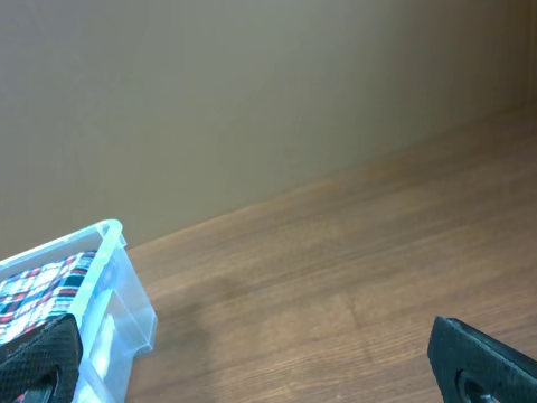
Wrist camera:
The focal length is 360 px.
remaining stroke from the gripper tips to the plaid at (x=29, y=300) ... 19.6 centimetres
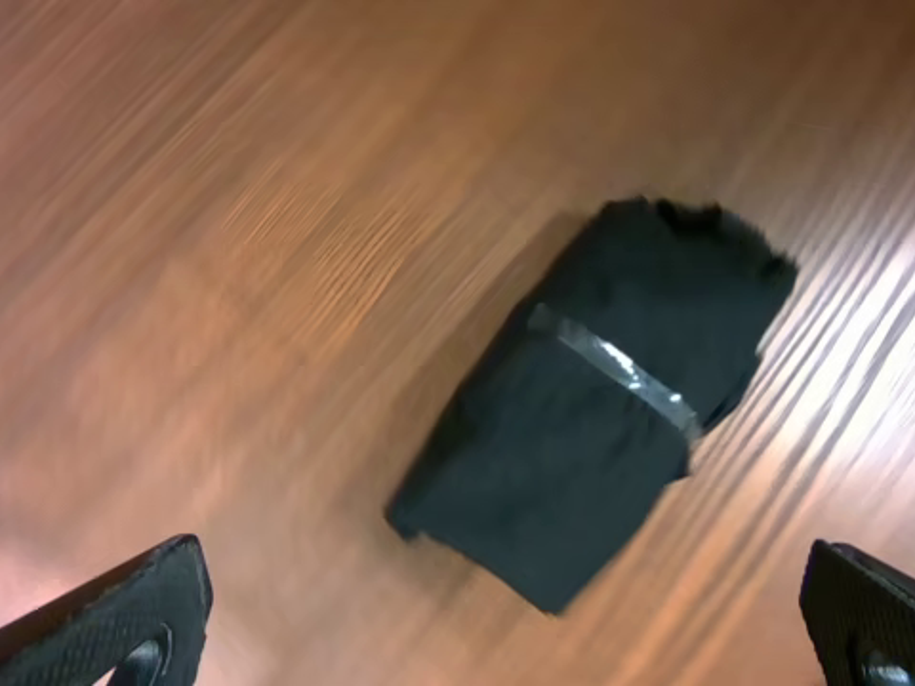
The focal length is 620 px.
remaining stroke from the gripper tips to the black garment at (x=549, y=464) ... 16.7 centimetres
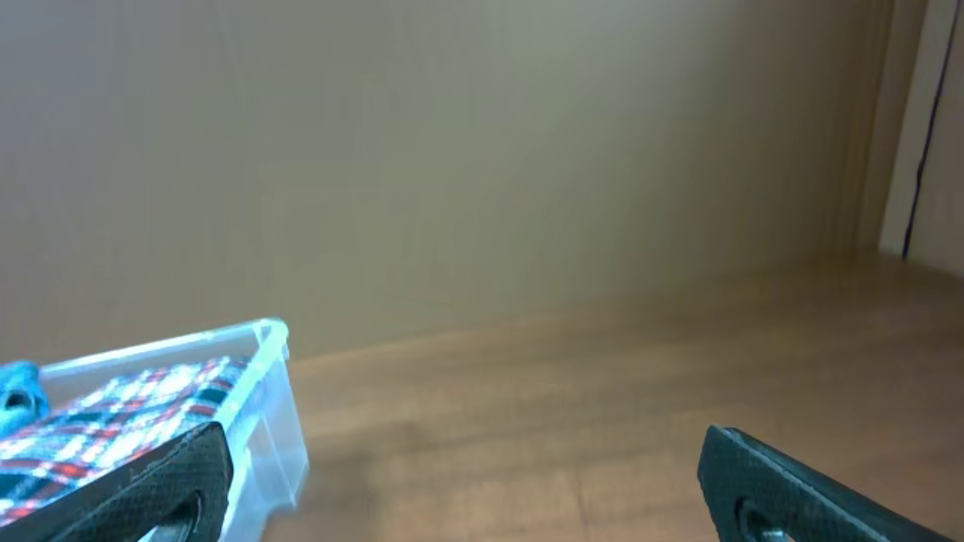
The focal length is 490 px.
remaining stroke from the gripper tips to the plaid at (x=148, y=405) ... 20.0 centimetres
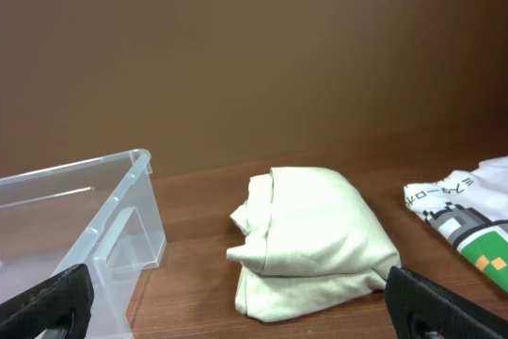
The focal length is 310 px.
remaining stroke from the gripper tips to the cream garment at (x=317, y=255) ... 14.4 centimetres
